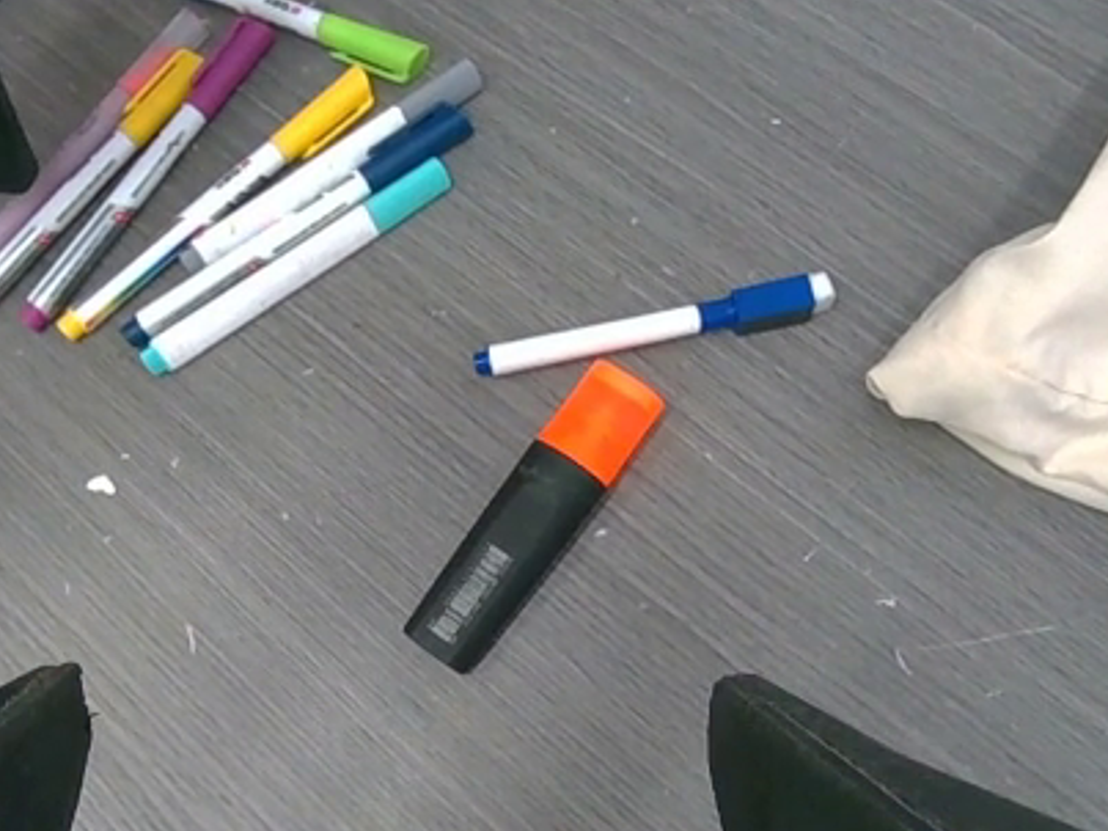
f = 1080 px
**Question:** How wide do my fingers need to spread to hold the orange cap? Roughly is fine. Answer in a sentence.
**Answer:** Width-wise, the orange cap comes in at 0.03 m.

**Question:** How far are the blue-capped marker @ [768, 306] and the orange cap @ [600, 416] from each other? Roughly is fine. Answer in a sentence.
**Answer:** Measured in 3D, the distance from the blue-capped marker to the orange cap is 0.06 m.

